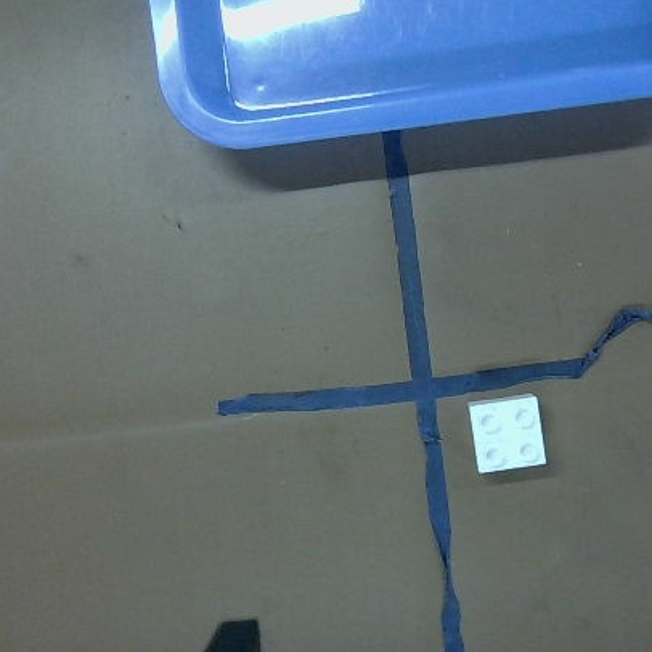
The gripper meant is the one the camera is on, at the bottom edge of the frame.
Input: After going 4 inches forward, am I still short of the blue tray near <267, 61>? Write 1 for yes and 0 for no.
Output: 1
Input: Would the gripper have to move left or right to meet the blue tray near <267, 61>?
Output: Left
Input: Seen from my wrist camera, is the blue tray near <267, 61> above or below my line, and how far? Use inches.
Output: 7.4 inches up
